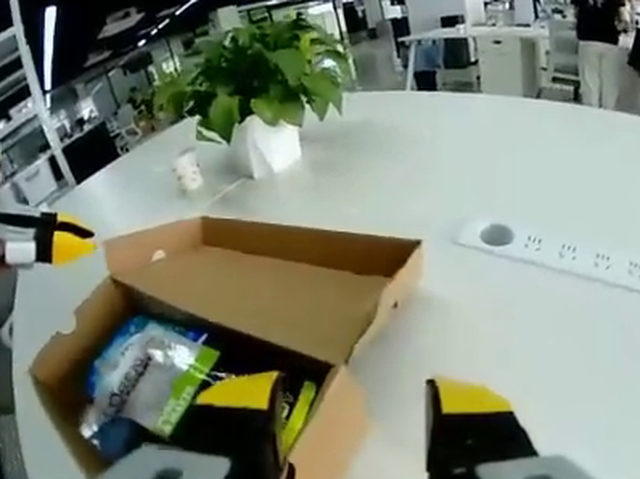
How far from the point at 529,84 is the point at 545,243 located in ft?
9.599

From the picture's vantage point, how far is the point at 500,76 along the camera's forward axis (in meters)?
2.385

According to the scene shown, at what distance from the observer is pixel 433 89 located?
3.530m

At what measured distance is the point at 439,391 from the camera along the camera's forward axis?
9.2 cm

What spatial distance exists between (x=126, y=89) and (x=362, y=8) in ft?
14.992

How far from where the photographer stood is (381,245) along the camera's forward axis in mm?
317

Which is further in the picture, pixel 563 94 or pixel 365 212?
pixel 563 94

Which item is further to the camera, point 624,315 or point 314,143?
point 314,143

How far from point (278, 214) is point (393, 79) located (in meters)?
4.581

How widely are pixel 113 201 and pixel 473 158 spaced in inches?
36.11

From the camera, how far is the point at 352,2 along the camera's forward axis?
16.581 feet

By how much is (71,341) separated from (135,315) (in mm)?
86

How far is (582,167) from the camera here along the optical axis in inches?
15.75

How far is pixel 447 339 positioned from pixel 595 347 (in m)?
0.134

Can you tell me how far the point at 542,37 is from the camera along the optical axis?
6.643 feet

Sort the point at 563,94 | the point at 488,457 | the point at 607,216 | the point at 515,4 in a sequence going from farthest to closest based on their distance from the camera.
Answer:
the point at 515,4 → the point at 563,94 → the point at 607,216 → the point at 488,457

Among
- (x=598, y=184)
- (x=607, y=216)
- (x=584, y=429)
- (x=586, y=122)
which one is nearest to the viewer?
(x=584, y=429)

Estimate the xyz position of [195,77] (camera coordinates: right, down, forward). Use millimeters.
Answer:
(-193, -238, 444)

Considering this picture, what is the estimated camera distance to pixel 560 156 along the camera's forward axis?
442mm

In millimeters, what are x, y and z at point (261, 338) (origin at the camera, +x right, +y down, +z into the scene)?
(-38, 62, 206)

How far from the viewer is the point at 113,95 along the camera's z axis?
495.4 centimetres

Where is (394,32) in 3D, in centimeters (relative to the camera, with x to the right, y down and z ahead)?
(114.5, -332.6, 462.4)

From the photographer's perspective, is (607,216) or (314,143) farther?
(314,143)
